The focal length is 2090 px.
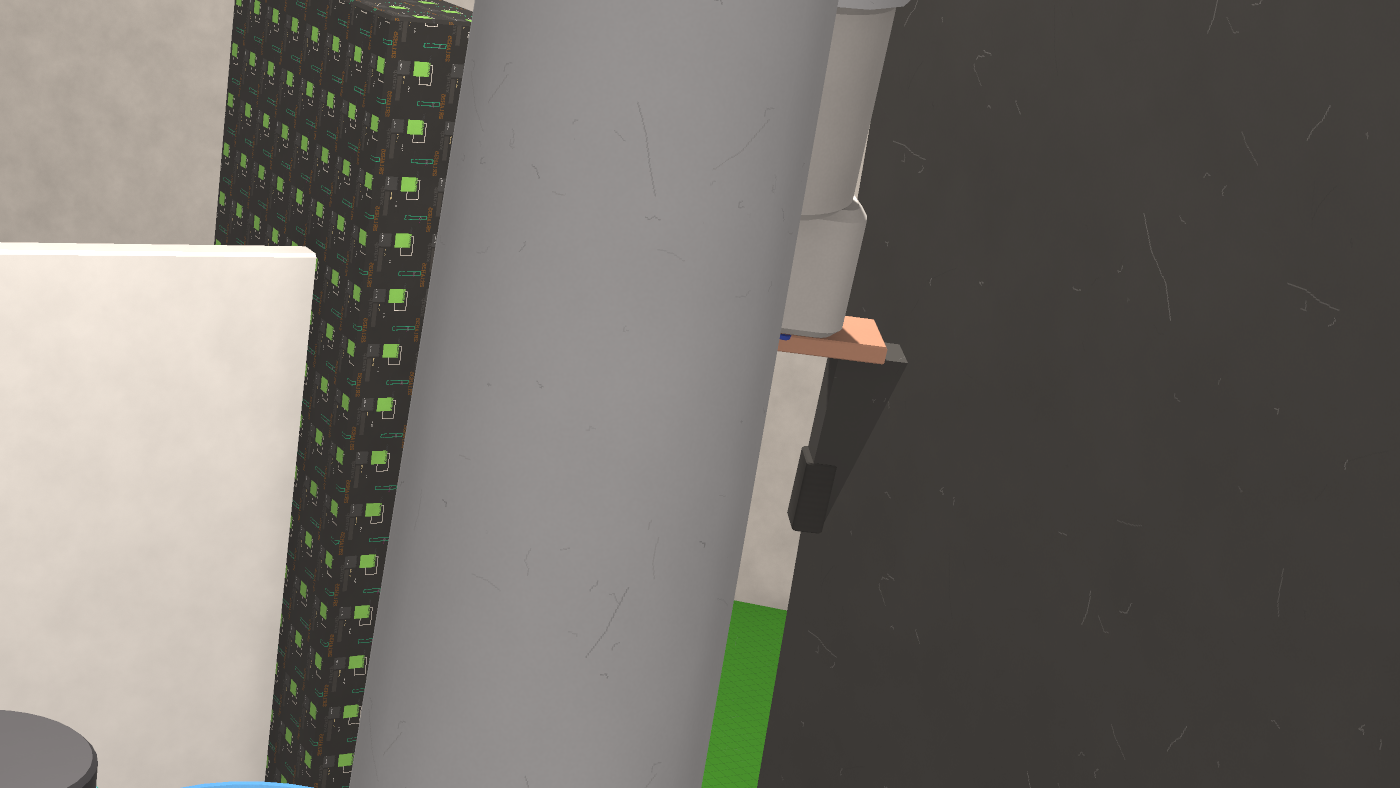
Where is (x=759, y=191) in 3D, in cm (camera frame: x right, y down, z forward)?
(1.1, -3.8, 39.1)

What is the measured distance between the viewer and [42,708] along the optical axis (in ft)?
7.60

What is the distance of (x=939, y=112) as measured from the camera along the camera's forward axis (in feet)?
3.21

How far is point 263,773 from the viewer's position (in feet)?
8.18

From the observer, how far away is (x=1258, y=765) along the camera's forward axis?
32.41 inches

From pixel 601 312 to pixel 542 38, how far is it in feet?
0.17

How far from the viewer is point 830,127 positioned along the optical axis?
0.61 meters

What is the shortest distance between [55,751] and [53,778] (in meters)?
0.02

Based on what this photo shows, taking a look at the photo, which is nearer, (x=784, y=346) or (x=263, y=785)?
(x=784, y=346)

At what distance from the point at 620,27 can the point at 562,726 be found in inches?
5.08

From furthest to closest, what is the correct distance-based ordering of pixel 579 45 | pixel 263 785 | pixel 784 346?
pixel 263 785, pixel 784 346, pixel 579 45

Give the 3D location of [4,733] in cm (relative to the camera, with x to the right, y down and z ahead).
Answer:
(-26.0, 12.7, 78.2)

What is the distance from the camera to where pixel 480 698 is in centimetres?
38.9

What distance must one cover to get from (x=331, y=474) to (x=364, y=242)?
0.884 feet

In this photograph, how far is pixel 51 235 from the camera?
3.76 meters

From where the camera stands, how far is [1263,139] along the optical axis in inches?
32.01

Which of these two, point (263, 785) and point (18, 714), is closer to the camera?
point (18, 714)

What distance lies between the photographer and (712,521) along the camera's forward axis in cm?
39.8

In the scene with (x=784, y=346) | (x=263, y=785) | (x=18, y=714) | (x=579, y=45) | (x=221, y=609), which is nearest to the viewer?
(x=579, y=45)

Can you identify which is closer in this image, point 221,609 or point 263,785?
point 263,785

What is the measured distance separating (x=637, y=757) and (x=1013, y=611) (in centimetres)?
57.0

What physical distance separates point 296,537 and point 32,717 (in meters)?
1.61

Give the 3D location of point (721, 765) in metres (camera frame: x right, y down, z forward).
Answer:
(0.032, 0.550, 3.097)
